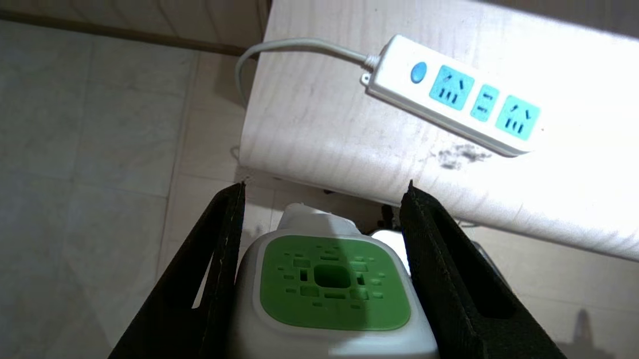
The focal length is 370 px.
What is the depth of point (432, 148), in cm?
37.1
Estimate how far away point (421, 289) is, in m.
0.093
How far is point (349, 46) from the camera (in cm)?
37.1
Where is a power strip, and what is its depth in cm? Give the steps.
Position in the image: (455, 96)
Opposite edges: (377, 61), (539, 134)
Size in pixels = sqrt((539 - 377)^2 + (134 - 61)^2) = 178 px
Actual size: about 16.6 cm
Depth = focal length * actual size / size in pixels = 370 * 16.6 / 178 = 34.5 cm
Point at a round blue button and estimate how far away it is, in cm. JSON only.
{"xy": [420, 67], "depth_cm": 34.2}
